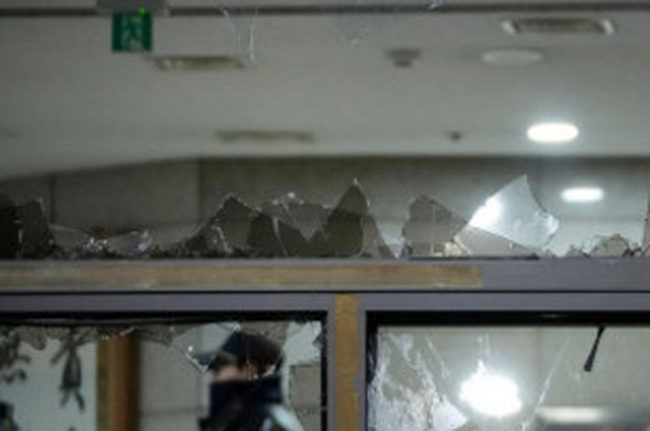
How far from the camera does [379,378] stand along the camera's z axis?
5.18 metres

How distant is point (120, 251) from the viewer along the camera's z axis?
206 inches

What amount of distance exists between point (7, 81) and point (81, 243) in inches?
19.2

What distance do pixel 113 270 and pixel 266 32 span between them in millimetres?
743

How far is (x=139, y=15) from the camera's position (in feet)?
17.3

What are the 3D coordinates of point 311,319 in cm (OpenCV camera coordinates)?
(-4, 27, 518)

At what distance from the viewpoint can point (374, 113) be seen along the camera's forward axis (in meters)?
5.19

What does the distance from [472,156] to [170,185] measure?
0.80 m

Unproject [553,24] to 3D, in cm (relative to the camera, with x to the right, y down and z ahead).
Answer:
(60, -50, 516)

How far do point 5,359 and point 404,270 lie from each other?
46.0 inches

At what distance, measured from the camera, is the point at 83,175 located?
5316mm

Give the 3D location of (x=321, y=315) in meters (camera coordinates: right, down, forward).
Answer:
(-0.01, 0.26, 5.16)

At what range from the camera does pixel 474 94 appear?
523 centimetres

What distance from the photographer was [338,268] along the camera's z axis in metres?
5.13

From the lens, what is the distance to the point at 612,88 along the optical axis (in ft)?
16.9

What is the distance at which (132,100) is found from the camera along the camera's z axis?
17.4ft

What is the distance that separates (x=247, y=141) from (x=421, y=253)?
0.55m

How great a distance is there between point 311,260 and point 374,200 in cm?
23
